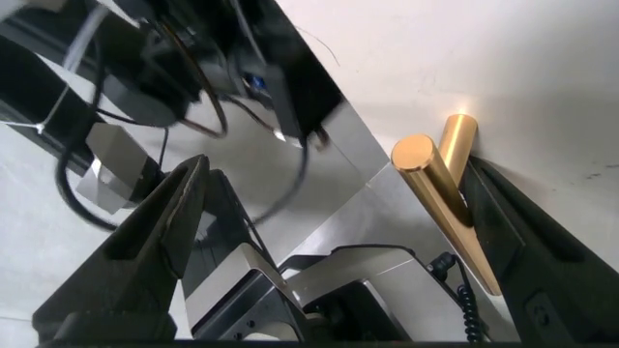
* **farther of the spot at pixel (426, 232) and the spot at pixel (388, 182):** the spot at pixel (388, 182)
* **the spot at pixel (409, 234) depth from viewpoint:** 83 cm
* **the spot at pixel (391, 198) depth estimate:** 91 cm
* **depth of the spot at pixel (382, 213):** 92 cm
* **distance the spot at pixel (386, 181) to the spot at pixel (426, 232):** 19 cm
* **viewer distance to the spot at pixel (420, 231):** 81 cm
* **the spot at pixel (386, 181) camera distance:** 94 cm
